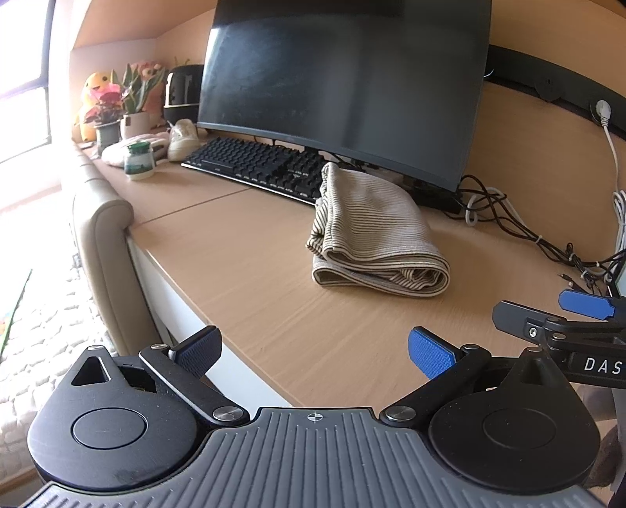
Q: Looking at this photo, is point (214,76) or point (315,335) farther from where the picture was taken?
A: point (214,76)
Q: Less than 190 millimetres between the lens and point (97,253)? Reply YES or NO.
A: NO
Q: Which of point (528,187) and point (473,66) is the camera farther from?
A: point (528,187)
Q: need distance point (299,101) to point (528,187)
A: about 507 millimetres
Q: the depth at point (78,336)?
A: about 534 millimetres
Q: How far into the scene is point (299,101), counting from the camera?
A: about 524 millimetres
